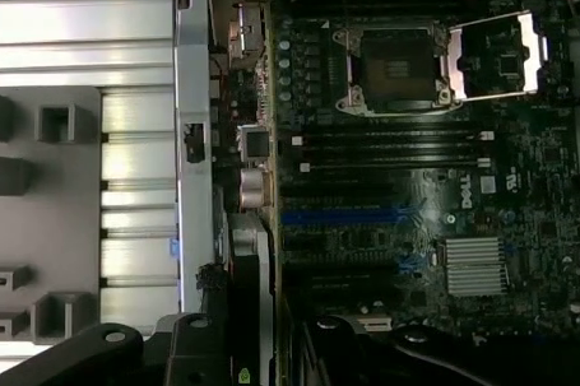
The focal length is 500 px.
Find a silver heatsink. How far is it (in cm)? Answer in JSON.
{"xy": [474, 259], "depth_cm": 38.8}
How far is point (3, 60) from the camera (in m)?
0.43
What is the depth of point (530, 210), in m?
0.40
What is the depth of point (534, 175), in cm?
39.8
